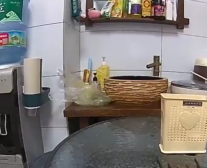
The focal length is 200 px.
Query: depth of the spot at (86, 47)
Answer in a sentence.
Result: In this image, the depth of the spot at (86, 47) is roughly 147.6cm.
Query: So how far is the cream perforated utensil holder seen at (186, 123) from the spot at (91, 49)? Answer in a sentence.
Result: The estimated distance from the spot at (91, 49) to the cream perforated utensil holder seen at (186, 123) is 110.8cm.
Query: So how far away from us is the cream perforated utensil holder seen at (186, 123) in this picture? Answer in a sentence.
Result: The depth of the cream perforated utensil holder seen at (186, 123) is 47.5cm.
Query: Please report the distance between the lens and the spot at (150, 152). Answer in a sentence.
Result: The estimated depth of the spot at (150, 152) from the camera is 51.3cm.
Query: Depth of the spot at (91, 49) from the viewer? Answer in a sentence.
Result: From where the picture was taken, the spot at (91, 49) is about 147.4cm away.
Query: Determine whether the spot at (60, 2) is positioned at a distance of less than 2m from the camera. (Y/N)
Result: Y.
